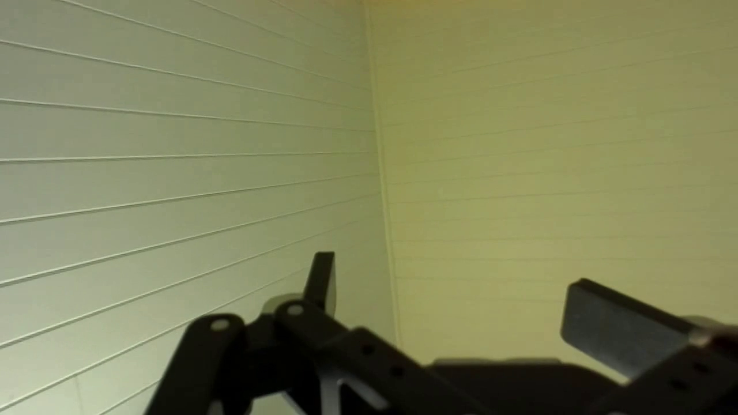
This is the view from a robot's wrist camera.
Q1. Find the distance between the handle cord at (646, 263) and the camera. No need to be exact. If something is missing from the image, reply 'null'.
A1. null

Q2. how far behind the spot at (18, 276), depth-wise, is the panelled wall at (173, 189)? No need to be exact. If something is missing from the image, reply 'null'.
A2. ~24 cm

